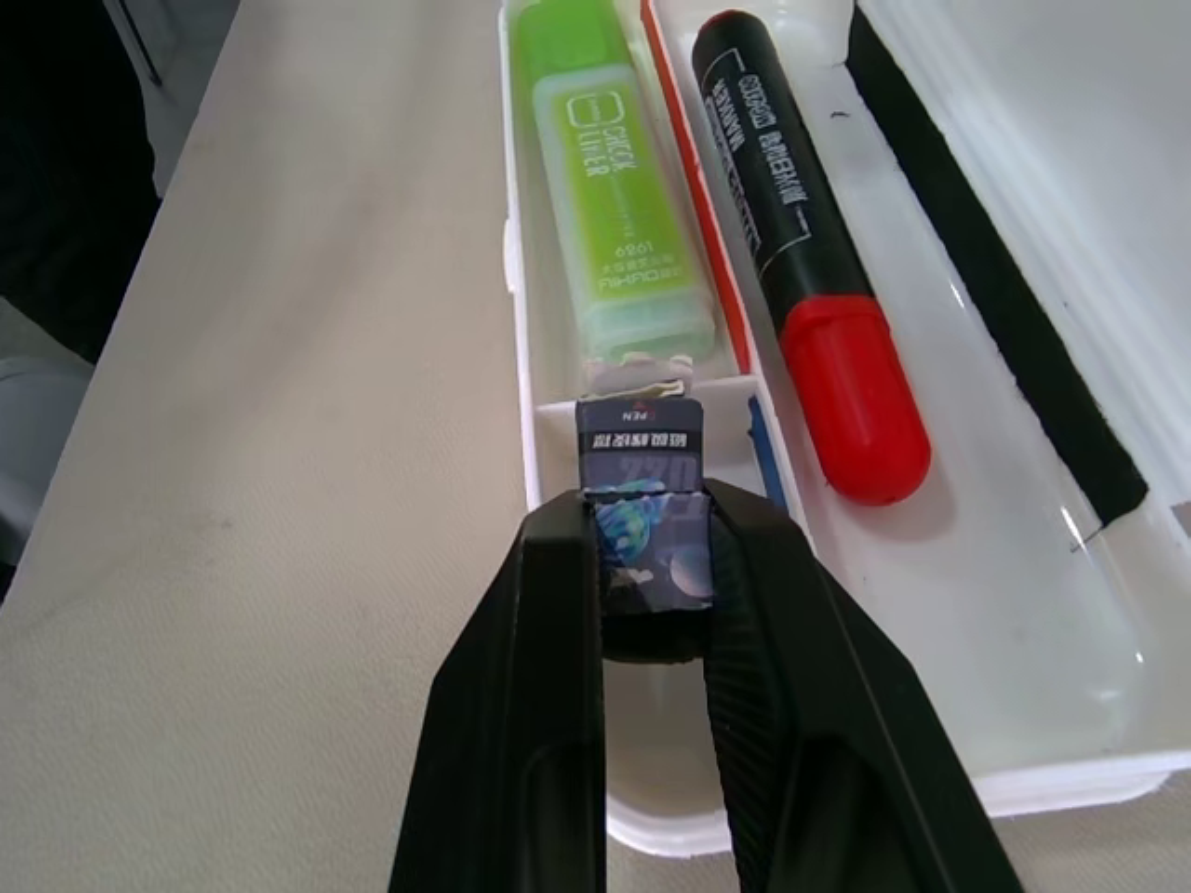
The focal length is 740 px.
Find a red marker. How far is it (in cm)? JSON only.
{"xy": [832, 330], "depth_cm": 12.6}
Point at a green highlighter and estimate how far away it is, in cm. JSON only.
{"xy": [635, 274], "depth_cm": 12.8}
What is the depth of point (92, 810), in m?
0.116
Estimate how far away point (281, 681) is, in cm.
12.4
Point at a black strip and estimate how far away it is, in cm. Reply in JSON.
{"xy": [1106, 473], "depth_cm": 11.7}
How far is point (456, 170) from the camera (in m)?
0.186
